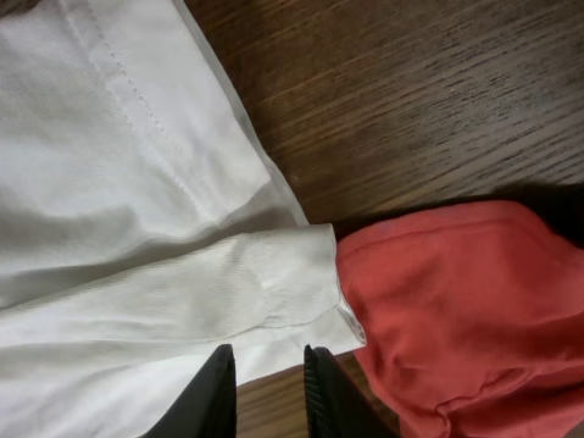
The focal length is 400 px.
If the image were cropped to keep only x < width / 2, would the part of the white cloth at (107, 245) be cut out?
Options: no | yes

no

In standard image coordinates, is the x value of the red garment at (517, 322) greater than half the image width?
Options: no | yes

yes

